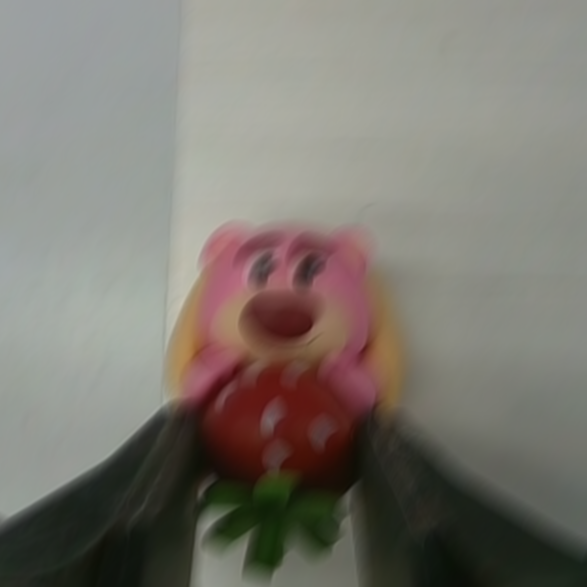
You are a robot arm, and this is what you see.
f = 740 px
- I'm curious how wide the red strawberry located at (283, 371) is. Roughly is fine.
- Somewhere near 27 mm.
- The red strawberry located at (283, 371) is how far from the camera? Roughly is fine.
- The red strawberry located at (283, 371) sits about 134 mm away.
